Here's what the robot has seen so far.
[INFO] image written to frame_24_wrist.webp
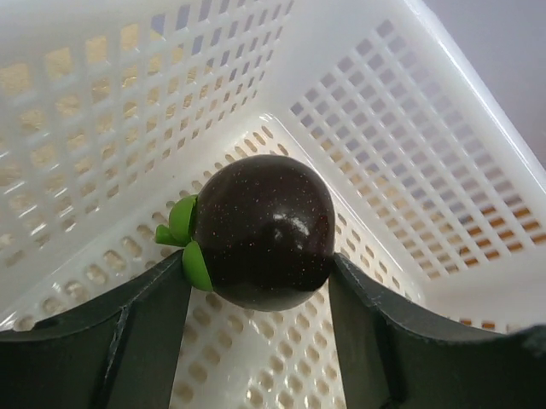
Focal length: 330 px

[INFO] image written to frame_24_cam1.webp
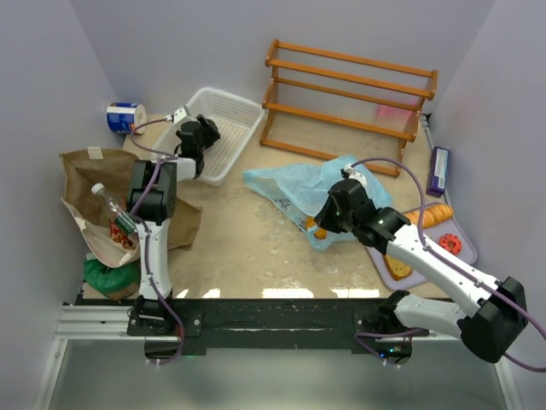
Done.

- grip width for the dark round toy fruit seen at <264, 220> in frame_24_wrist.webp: 0.06m
